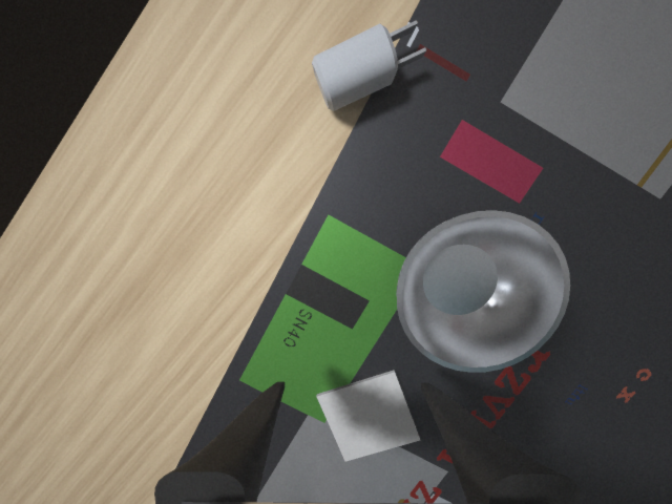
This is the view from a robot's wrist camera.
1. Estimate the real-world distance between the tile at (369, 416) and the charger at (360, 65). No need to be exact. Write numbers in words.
Twenty-one centimetres
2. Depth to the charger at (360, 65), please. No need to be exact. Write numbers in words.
Thirteen centimetres
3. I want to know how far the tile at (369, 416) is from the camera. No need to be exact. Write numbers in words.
Nineteen centimetres
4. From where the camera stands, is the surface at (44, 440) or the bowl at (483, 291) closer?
The bowl at (483, 291)
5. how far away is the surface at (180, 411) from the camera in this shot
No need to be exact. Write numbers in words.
Twenty centimetres
